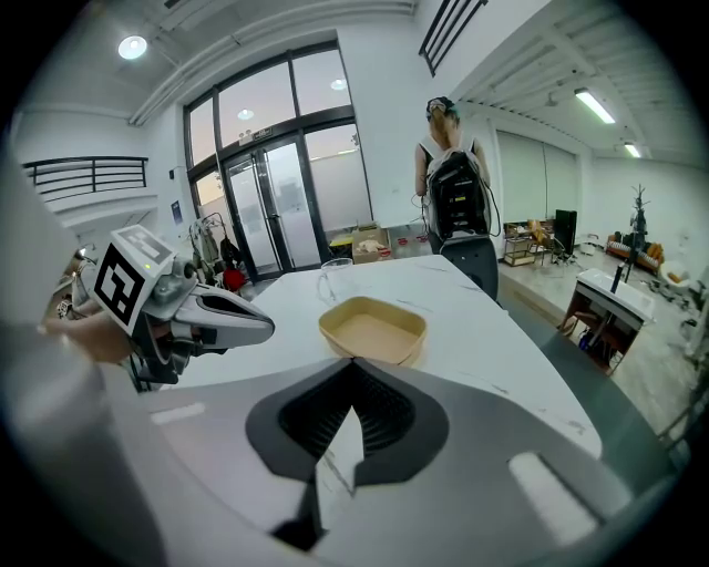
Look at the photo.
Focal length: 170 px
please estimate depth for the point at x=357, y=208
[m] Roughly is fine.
About 2.67 m.
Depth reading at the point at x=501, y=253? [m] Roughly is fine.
About 2.56 m.
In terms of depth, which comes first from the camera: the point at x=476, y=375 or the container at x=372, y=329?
The point at x=476, y=375.
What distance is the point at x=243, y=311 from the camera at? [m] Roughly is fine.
About 0.17 m.
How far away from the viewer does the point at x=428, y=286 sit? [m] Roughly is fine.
About 0.42 m.
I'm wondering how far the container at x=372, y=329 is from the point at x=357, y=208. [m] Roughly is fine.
About 2.68 m.
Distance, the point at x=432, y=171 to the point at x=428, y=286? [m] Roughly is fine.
About 0.64 m.
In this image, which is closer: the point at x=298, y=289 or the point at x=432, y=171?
The point at x=298, y=289.
